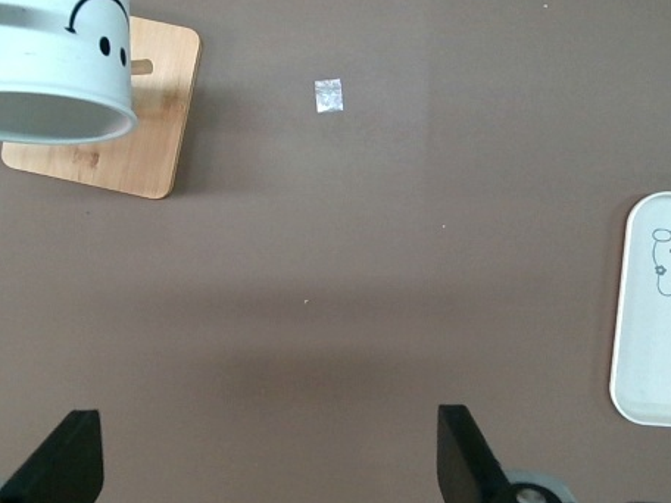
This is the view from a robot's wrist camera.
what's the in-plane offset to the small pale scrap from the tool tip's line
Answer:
right by 28 millimeters / up by 130 millimeters
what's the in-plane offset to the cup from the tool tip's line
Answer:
left by 110 millimeters / up by 117 millimeters
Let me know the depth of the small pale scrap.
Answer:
roughly 530 millimeters
